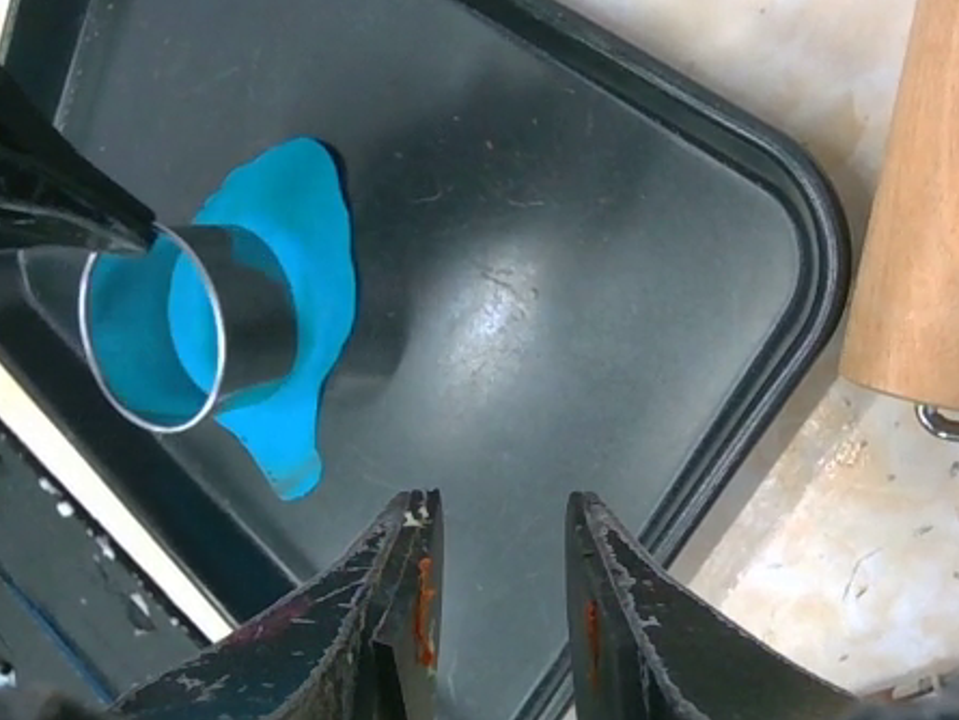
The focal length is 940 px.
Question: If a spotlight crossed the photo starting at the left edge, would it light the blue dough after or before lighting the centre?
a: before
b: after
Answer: a: before

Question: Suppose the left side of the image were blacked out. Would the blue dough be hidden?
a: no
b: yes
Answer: b: yes

